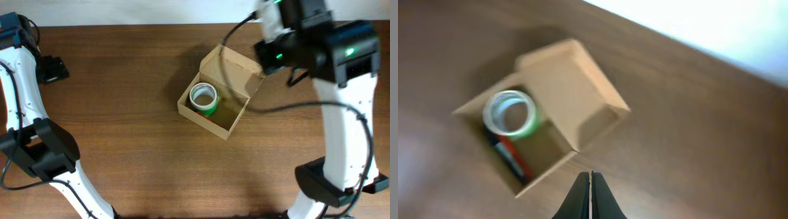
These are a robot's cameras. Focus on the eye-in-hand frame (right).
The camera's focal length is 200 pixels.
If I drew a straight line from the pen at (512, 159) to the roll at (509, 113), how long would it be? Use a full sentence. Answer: Taking depth into account, the pen at (512, 159) and the roll at (509, 113) are 10.6cm apart.
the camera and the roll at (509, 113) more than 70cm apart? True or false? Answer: False.
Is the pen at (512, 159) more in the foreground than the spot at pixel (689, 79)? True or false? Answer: True.
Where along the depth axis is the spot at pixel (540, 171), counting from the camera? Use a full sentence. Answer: From the viewpoint of this photo, the spot at pixel (540, 171) is 44.8cm away.
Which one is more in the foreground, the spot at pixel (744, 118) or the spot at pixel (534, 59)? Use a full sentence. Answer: Comparing the spot at pixel (744, 118) with the spot at pixel (534, 59), the nearer to the camera is the spot at pixel (534, 59).
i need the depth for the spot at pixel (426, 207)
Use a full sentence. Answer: The estimated depth of the spot at pixel (426, 207) from the camera is 40.6cm.
